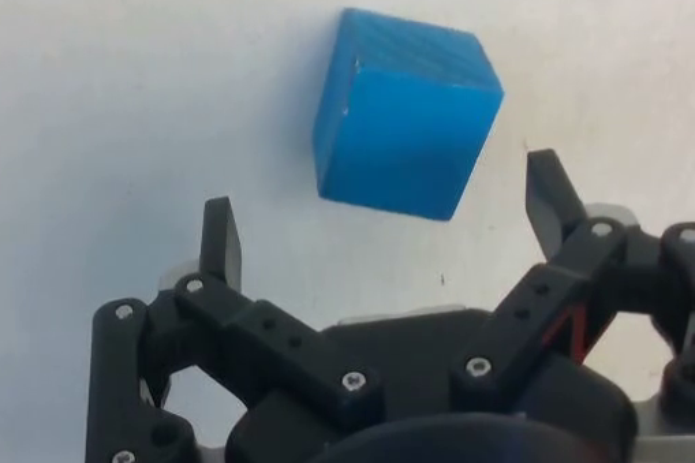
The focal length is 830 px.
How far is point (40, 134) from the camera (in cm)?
32.8
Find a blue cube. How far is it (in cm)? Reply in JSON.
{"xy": [407, 114], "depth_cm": 26.7}
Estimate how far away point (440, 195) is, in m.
0.288
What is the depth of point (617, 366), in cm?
40.7
